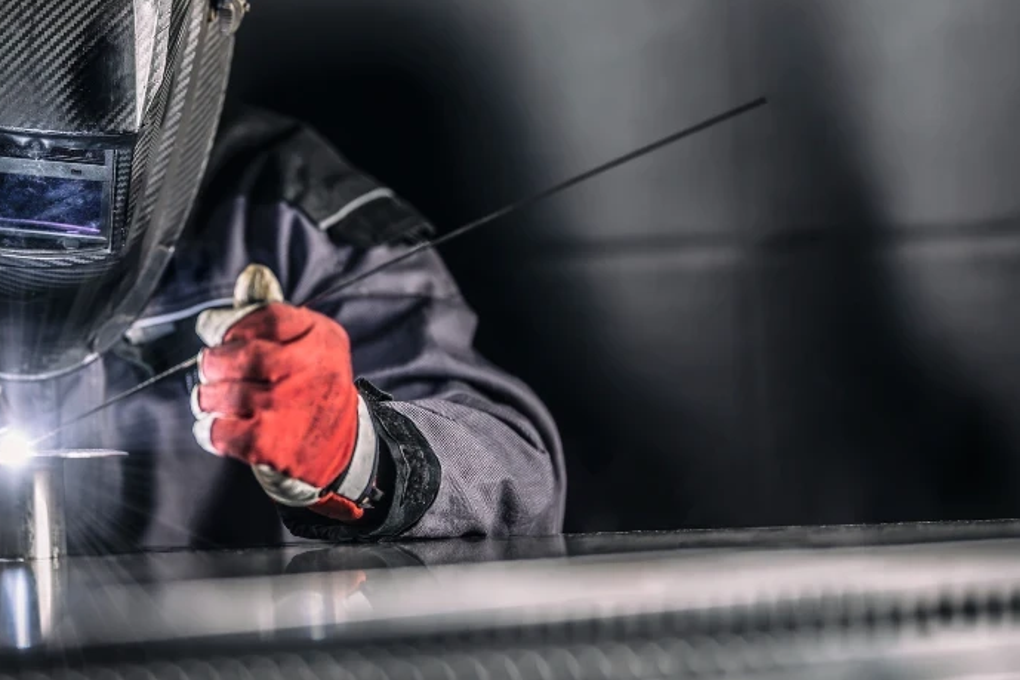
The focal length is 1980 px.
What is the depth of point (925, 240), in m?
1.530
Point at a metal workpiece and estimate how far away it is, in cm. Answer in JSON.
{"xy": [0, 502], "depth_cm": 112.3}
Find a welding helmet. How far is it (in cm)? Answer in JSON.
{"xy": [37, 91], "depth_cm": 121.5}
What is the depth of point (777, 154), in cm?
152.8
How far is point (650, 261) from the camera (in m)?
1.518
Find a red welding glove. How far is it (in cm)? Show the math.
Location: (283, 400)
Edges: (236, 285), (348, 519)
Size in the image = √((348 − 236)² + (519 − 285)²) = 259 px
Actual size ≈ 15.2 cm
Depth = focal length × actual size ÷ size in the image = 1980 × 15.2 ÷ 259 = 116.2 cm
